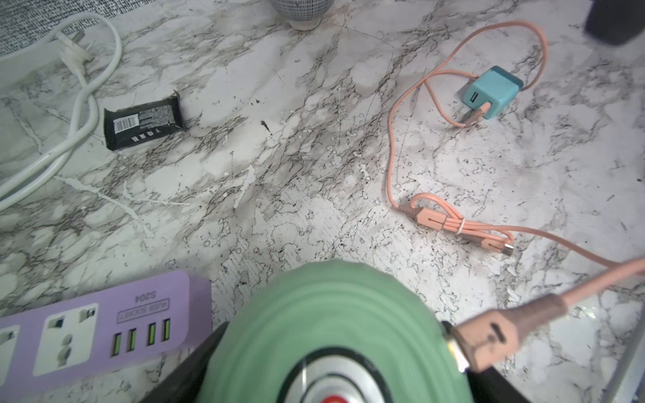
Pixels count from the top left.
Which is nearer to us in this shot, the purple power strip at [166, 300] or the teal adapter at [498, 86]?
purple power strip

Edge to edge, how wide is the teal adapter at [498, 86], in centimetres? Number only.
4.2

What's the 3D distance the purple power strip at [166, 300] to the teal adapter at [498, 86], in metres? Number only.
0.357

